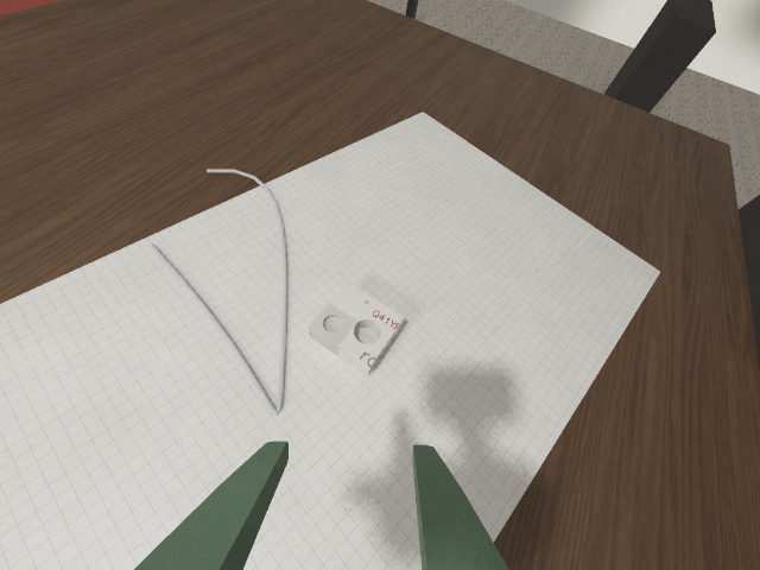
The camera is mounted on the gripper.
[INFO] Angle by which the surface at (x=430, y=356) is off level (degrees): 0
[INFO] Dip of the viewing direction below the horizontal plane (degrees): 56
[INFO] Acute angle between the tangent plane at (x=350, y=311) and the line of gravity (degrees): 90
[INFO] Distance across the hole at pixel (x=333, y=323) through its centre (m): 0.02
